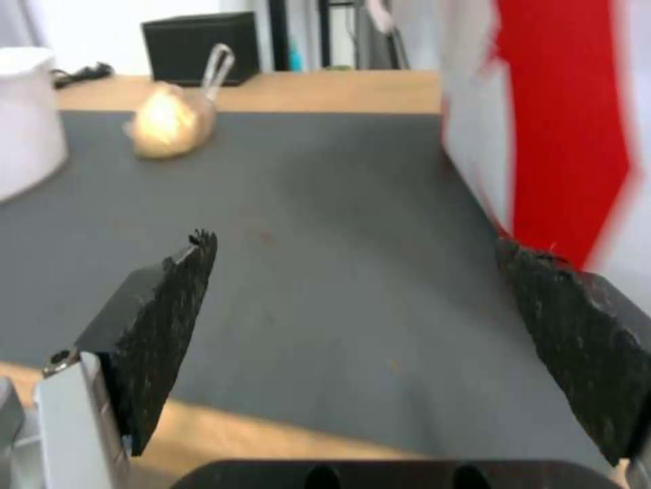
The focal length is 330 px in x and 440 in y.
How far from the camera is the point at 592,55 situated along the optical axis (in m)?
0.129

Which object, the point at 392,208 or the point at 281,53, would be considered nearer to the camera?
the point at 392,208

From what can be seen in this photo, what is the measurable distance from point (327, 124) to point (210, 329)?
31.6 centimetres

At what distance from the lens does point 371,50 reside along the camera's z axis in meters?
2.459

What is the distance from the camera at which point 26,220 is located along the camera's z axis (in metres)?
0.334

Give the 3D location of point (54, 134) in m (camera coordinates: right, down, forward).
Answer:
(-0.325, -0.099, 0.385)

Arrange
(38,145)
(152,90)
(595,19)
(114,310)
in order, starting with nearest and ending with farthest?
(114,310) < (595,19) < (38,145) < (152,90)

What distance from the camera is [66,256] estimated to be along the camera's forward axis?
287mm

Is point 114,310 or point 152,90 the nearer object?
point 114,310

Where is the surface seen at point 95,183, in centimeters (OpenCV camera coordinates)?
(-27.3, -5.4, 38.0)

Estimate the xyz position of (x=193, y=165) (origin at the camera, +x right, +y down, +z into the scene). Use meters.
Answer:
(-0.164, -0.073, 0.399)

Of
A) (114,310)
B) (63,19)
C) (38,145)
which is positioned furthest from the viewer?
(63,19)

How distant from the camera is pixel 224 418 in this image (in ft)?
0.556

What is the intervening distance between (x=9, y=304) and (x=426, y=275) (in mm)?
320

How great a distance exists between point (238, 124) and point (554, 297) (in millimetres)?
470

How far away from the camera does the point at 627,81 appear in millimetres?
122

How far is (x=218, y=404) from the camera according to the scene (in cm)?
17.6

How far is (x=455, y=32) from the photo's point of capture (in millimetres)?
204

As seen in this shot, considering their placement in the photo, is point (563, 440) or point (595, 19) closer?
point (595, 19)

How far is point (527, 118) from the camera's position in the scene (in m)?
0.160

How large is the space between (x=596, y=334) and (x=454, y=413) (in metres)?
0.102

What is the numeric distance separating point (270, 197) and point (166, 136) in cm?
15.8

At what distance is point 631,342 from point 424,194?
0.839ft
